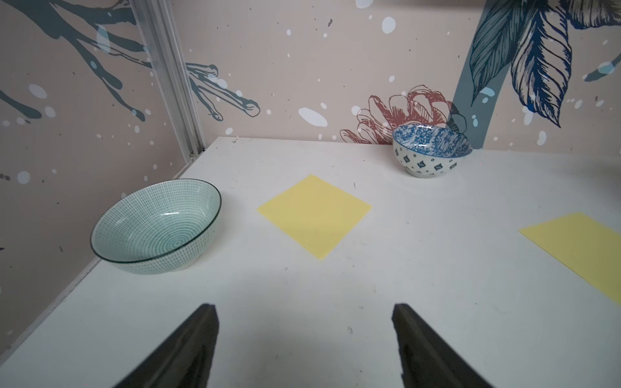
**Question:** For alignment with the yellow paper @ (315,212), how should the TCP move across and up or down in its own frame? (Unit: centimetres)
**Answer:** right by 1.3 / down by 7.6

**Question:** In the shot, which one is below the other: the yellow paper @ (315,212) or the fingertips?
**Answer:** the fingertips

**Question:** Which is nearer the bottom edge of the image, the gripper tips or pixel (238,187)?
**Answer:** the gripper tips

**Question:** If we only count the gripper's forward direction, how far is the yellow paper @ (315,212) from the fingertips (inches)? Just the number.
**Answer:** 7.7

